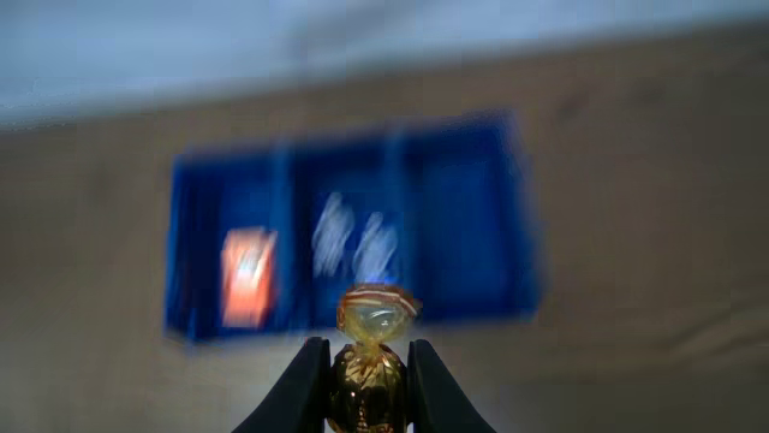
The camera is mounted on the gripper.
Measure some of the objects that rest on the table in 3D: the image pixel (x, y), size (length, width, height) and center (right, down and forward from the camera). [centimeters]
- blue compartment tray: [440, 212]; [29.5, 16.2, 8.3]; [-2.8, 1.6, 35.8] cm

